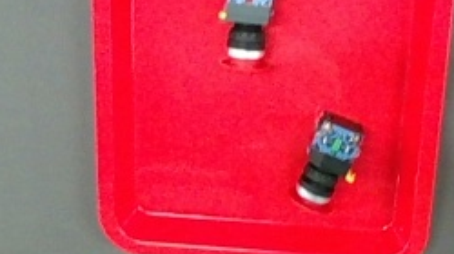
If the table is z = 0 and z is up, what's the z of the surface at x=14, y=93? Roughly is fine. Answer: It's 0.00 m up.
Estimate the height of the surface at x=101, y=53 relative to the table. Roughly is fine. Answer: Its height is 0.02 m.
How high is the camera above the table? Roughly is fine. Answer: The camera is at 0.53 m.
